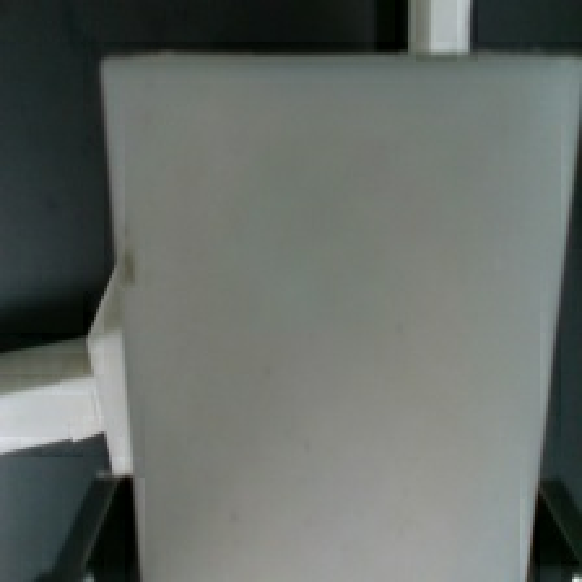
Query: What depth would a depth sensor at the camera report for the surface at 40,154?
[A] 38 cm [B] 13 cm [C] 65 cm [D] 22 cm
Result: D
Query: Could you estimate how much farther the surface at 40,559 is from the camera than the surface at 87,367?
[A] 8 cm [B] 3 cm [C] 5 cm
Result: C
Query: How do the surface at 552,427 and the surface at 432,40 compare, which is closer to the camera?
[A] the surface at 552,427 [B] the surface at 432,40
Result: B
